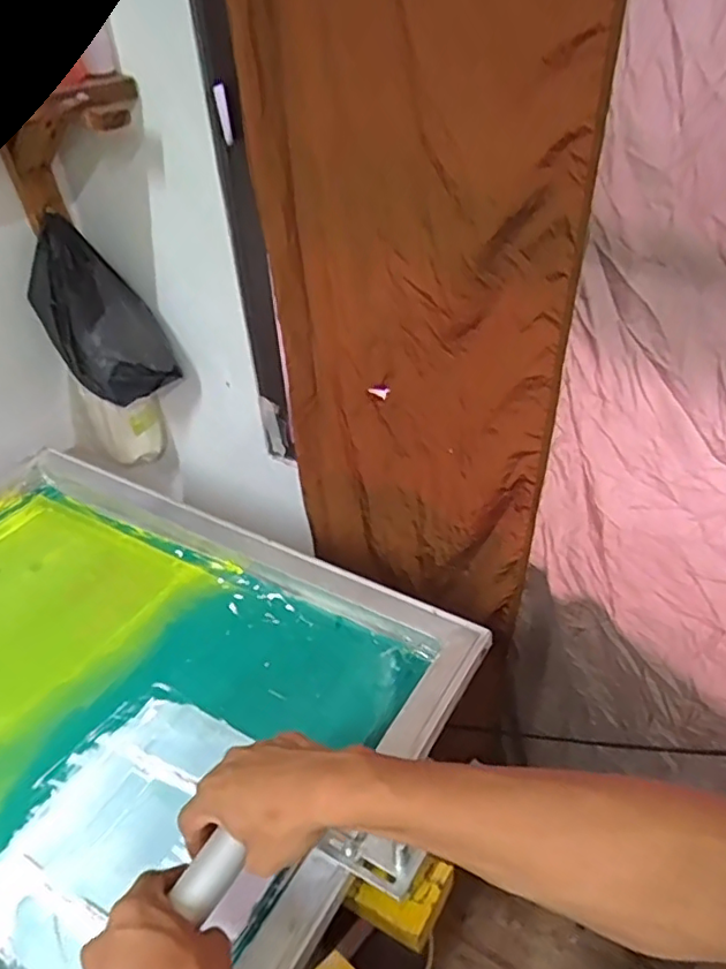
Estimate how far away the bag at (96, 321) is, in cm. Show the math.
Opposite edges: (42, 219), (157, 393)
True span ≈ 29.6 cm
Span in pixels = sqrt((157 - 42)^2 + (393 - 219)^2) = 209 px
Focal length ≈ 640 px
Distance = focal length * true span / span in pixels = 640 * 29.6 / 209 = 90.6 cm
